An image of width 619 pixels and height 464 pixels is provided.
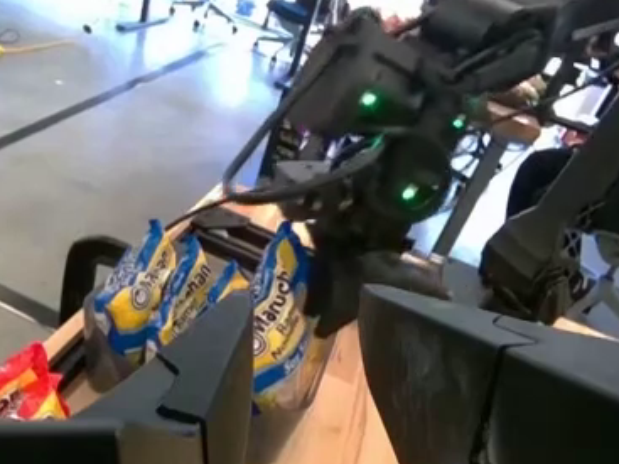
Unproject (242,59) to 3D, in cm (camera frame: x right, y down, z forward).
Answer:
(-55.9, -140.1, 438.0)

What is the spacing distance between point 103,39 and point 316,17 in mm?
1602

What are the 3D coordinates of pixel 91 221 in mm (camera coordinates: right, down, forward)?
(-810, -37, 1957)

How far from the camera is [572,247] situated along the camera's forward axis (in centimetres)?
60.1

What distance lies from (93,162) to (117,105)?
0.717 meters

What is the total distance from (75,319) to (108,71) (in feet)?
10.350

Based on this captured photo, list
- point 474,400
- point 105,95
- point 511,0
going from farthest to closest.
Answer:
1. point 105,95
2. point 511,0
3. point 474,400

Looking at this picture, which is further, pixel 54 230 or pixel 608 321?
pixel 608 321

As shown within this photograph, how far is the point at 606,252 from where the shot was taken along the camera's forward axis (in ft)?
7.885

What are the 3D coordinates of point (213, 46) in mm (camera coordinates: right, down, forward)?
(-805, -1538, 4429)

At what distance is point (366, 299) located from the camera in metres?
0.105

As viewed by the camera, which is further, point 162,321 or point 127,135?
point 127,135

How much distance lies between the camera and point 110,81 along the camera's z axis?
3154 mm

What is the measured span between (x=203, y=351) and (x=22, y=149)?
2492mm

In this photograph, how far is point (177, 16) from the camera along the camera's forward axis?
4809mm

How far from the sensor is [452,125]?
385 mm

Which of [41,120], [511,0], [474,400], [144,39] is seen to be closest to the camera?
[474,400]

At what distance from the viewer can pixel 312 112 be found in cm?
35.7

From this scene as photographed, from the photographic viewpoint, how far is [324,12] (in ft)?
13.798

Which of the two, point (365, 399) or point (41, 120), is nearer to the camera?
point (365, 399)

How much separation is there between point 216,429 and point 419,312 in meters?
0.036

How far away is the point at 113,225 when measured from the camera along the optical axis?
6.535 feet

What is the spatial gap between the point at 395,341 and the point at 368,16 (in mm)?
313
